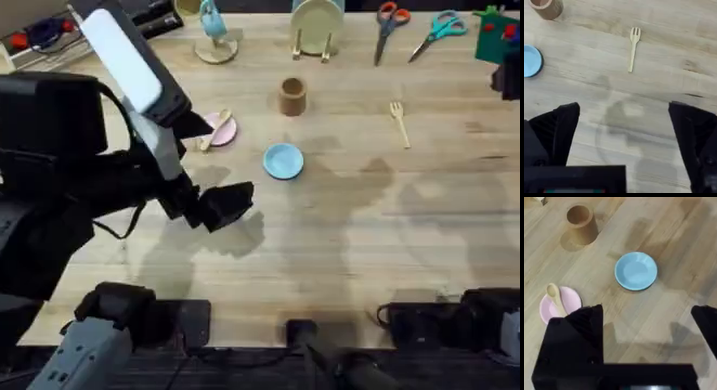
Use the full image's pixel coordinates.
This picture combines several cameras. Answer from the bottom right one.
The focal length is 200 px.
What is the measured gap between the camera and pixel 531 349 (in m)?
0.339

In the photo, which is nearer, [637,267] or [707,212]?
[637,267]

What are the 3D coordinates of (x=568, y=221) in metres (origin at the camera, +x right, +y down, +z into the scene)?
(-0.097, -0.135, 0.359)

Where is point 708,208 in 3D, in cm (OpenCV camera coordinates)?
(18.2, -17.7, 42.5)

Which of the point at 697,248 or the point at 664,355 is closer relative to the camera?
the point at 664,355

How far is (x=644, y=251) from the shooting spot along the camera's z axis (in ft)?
1.304

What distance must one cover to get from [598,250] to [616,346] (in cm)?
19.5

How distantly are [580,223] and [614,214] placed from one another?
0.083 m

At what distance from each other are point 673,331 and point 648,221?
0.762ft

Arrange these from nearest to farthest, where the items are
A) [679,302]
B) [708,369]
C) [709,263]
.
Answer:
[708,369]
[679,302]
[709,263]

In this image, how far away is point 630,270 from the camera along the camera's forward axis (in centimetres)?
38.1

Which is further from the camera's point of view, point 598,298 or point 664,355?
point 598,298

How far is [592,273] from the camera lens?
1.265 ft

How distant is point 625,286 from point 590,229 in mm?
131

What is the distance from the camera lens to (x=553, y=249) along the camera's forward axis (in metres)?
0.407

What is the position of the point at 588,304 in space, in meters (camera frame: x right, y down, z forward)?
(-0.060, 0.021, 0.364)

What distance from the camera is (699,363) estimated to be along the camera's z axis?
0.326 m

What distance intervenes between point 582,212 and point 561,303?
18.3 centimetres

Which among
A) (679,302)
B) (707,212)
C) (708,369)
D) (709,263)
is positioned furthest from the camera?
(707,212)

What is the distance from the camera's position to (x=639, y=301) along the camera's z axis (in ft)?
1.193

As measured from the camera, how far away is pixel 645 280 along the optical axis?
372 mm

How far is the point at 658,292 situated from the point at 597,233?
17.6cm

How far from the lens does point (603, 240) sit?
40.9 centimetres
